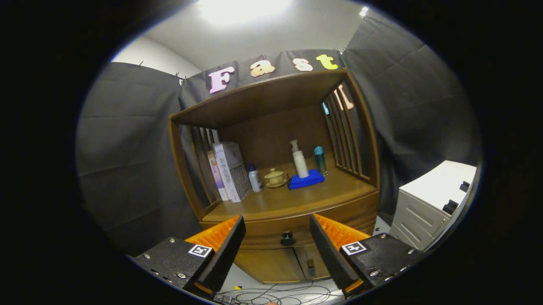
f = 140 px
[INFO] z offset the brown wooden cabinet at (275, 127) from the yellowish lidded cup at (275, 178): 104 millimetres
[INFO] estimated depth of the countertop at (292, 197): 426 millimetres
[INFO] sensor-to-spot at pixel (383, 179) distance: 902 millimetres
[INFO] the white pump bottle at (300, 159) depth estimate: 562 millimetres
[INFO] the blue cloth at (306, 179) rearward offset from the dark round knob at (287, 238): 214 millimetres
